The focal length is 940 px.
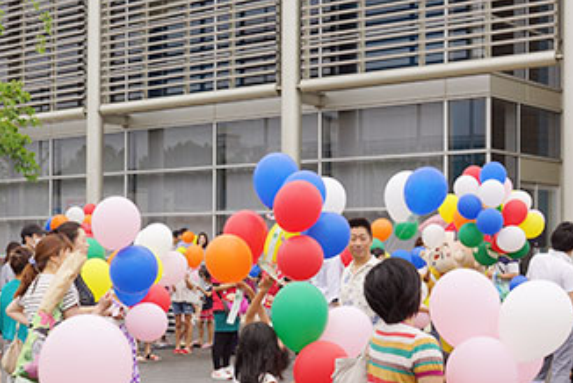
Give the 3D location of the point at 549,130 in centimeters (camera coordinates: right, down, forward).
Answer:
(545, -125, 2040)

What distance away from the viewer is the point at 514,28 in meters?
17.6

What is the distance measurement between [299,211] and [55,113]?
19809 mm

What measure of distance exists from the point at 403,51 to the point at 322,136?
8.99ft

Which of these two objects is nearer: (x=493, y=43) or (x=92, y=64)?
(x=493, y=43)

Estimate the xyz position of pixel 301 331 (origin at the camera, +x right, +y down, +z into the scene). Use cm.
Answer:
(7, 64, 429)

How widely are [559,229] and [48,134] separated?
18337mm

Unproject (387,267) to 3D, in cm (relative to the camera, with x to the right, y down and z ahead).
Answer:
(42, 32, 400)

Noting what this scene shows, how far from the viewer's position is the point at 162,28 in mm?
22386

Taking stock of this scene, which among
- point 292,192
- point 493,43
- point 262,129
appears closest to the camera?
point 292,192

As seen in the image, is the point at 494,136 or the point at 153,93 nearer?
the point at 494,136

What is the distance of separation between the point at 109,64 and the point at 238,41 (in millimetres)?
3952

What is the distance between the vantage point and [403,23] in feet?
62.0

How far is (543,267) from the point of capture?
9.32 meters

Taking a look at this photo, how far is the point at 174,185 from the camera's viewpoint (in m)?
23.0

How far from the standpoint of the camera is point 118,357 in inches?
151

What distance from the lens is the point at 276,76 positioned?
2051 cm

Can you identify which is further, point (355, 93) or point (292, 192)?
point (355, 93)

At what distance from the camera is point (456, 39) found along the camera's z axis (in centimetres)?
1844

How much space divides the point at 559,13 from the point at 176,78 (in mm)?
8580

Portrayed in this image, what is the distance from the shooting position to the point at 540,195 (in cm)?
1980

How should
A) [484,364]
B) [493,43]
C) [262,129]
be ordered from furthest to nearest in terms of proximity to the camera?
1. [262,129]
2. [493,43]
3. [484,364]

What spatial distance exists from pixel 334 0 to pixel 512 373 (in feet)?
55.4
